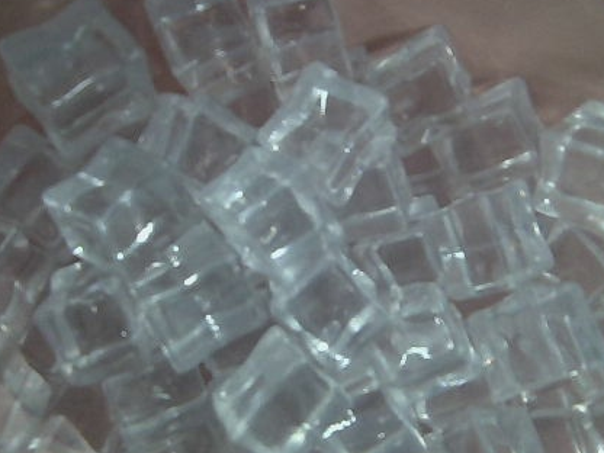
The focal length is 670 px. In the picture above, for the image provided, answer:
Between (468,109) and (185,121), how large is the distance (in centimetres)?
7.1

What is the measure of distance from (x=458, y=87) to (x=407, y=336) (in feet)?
0.21

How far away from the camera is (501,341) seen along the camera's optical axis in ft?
0.55

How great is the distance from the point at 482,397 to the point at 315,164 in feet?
0.24

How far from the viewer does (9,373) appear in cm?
14.9

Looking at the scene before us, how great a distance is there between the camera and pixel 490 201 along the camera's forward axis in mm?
170

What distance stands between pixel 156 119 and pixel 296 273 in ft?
0.16

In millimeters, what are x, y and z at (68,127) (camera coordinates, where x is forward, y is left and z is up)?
(146, 51, 22)

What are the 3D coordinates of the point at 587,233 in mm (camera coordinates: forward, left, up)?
(167, -71, -2)

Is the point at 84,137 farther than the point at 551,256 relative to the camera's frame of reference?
No

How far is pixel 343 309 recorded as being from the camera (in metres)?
0.16

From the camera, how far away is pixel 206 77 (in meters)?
0.16

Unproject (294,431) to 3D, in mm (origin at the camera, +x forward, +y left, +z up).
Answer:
(158, 2, -48)

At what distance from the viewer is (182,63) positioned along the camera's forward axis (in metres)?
0.16

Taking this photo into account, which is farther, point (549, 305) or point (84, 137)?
point (549, 305)

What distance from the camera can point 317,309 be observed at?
15.8 centimetres

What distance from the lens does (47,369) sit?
0.505 feet

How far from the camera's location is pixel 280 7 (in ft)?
0.53

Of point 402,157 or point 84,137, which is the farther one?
point 402,157

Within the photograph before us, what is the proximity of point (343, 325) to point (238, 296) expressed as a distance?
0.087ft

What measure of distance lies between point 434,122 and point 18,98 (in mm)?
99
